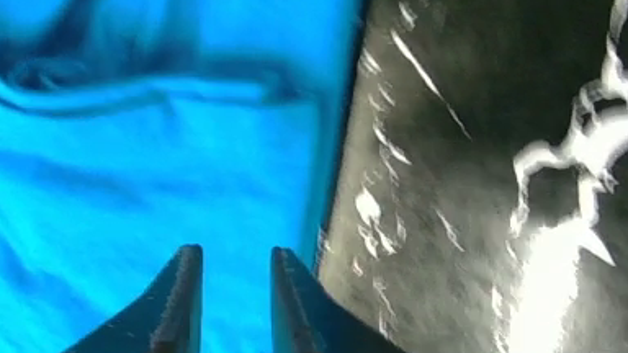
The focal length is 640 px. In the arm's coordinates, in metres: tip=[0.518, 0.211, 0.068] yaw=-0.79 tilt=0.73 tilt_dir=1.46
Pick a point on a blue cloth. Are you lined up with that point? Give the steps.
Blue cloth: pixel (84, 4)
Spot straight below the gripper: (315, 196)
Gap right in the picture ≈ -0.076 m
Gap up in the picture ≈ 0.054 m
Picture right, in the arm's axes = (cos(yaw), sin(yaw)) = (cos(-0.79), sin(-0.79)) = (0.704, -0.710)
Picture up, in the arm's axes = (-sin(yaw), cos(yaw)) = (0.710, 0.704)
Move = gap right × picture right + gap up × picture up = -0.076 × (0.704, -0.710) + 0.054 × (0.710, 0.704) = (-0.015, 0.092) m
Goal = tip + move = (0.518, 0.211) + (-0.015, 0.092) = (0.503, 0.303) m
Length of the move = √((-0.015)² + 0.092²) = 0.093 m
Lined up (within 0.02 m)? 0.093 ≥ 0.02, so no
